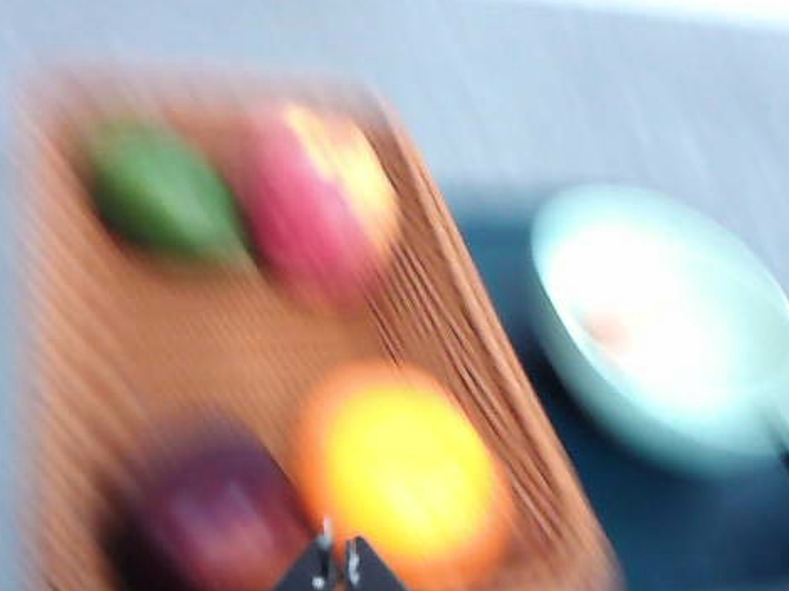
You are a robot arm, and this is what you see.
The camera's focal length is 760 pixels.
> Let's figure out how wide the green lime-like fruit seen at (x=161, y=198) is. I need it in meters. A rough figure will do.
0.07 m
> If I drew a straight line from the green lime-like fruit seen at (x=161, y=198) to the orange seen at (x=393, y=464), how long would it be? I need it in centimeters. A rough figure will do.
18 cm
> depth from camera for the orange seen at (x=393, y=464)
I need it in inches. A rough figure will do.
11 in
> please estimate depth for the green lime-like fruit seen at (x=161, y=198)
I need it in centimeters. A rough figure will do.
36 cm
